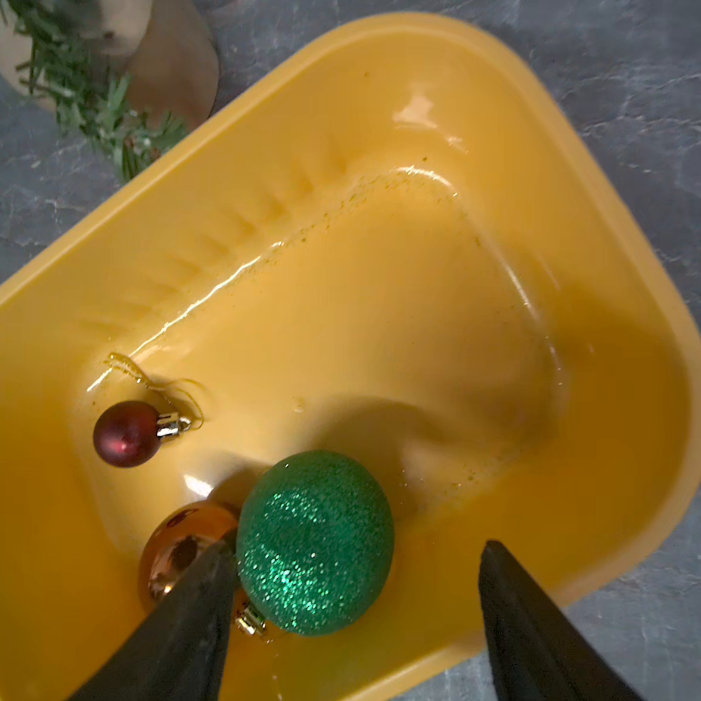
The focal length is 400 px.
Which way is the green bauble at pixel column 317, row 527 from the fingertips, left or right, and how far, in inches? left: 0.6 in
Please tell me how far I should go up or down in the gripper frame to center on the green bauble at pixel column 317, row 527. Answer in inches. down: 0.8 in
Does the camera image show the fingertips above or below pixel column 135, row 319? below
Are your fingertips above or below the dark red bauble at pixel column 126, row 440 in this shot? below
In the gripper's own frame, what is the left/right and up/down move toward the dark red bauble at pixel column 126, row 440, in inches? left: 4.0 in; down: 1.0 in
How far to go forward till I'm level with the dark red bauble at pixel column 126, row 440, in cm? approximately 7.6 cm
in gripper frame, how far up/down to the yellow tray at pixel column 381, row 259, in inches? up: 1.6 in
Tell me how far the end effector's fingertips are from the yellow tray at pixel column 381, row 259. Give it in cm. approximately 12.2 cm
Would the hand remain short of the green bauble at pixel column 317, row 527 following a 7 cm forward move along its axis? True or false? false
